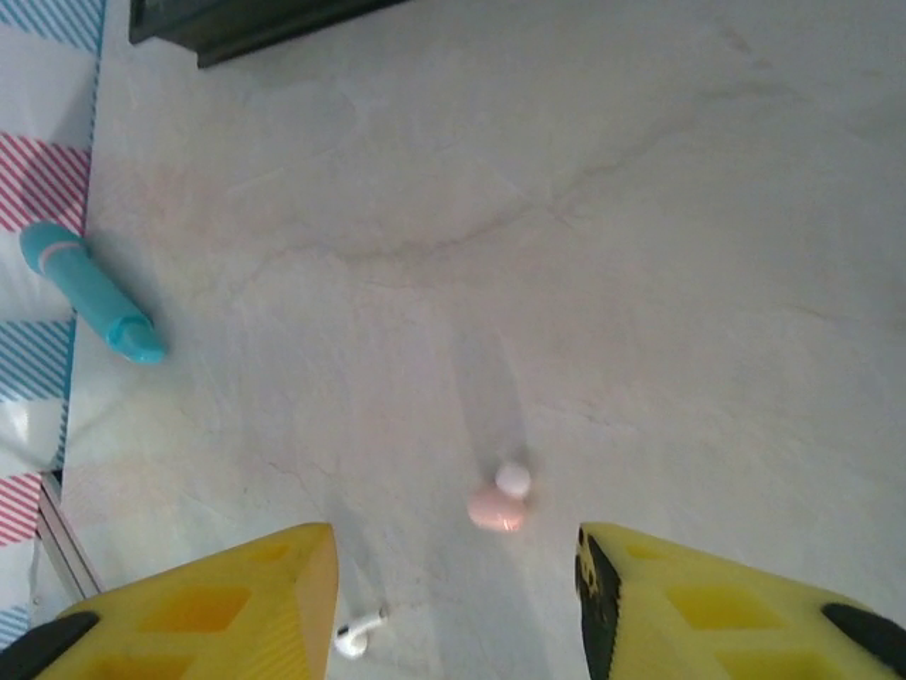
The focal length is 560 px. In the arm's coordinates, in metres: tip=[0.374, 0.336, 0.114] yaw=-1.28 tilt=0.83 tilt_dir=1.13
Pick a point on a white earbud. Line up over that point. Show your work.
White earbud: at (350, 641)
Where the gripper would land: (658, 468)
Error right in the image ≈ -0.139 m
Error up in the image ≈ -0.090 m
Image right, in the arm's axes = (cos(yaw), sin(yaw)) = (cos(-1.28), sin(-1.28)) = (0.287, -0.958)
Image up, in the arm's axes = (-sin(yaw), cos(yaw)) = (0.958, 0.287)
Move = error right · image right + error up · image up = -0.139 · (0.287, -0.958) + (-0.090) · (0.958, 0.287) = (-0.126, 0.107) m
Goal = tip + move = (0.374, 0.336) + (-0.126, 0.107) = (0.248, 0.443) m
Length of the move = √((-0.126)² + 0.107²) = 0.165 m
Already lined up (within 0.02 m)? 0.165 ≥ 0.02, so no
